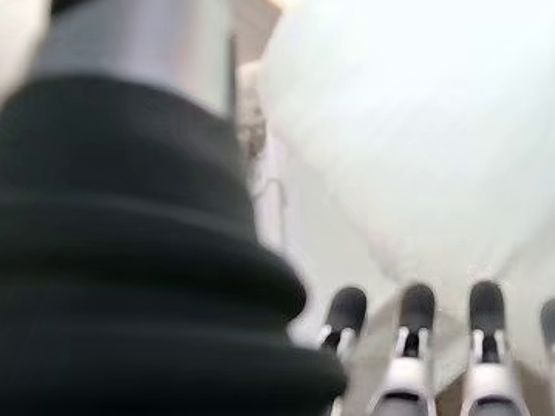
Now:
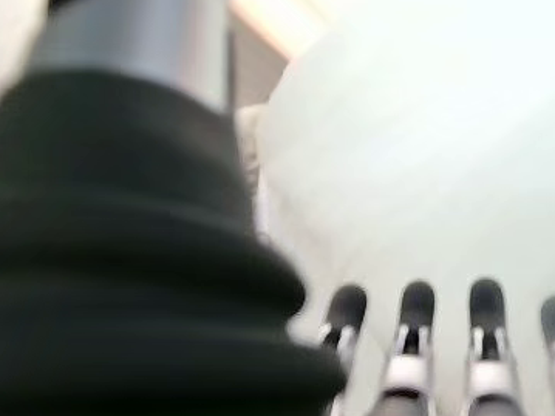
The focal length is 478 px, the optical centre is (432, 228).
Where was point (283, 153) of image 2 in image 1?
[282, 100]
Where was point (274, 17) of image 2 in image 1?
out of view
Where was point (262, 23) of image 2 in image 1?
out of view
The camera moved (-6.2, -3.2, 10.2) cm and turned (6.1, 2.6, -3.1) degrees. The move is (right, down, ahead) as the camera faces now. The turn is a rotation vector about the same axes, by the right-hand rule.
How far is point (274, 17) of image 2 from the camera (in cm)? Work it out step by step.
In image 1: out of view, so can't triangulate
Depth: about 307.1 cm
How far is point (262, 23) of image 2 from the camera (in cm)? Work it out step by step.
In image 1: out of view, so can't triangulate
Depth: about 306.7 cm
